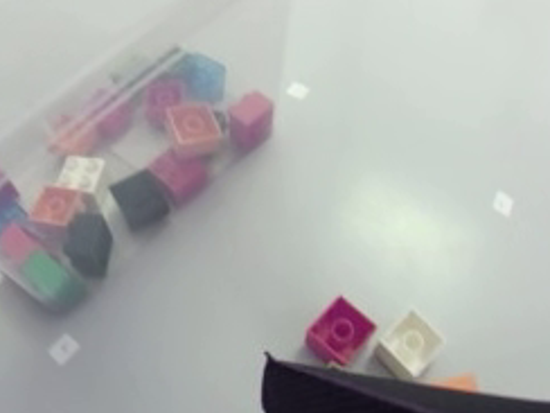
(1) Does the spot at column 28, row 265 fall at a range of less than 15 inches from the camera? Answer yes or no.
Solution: yes
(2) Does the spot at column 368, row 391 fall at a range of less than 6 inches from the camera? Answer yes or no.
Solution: yes
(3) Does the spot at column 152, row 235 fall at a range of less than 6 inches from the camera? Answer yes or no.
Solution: no
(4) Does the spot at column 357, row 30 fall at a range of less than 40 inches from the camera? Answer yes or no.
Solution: yes
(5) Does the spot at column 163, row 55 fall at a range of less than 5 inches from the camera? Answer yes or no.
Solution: no
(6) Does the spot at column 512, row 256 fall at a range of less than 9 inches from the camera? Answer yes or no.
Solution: no
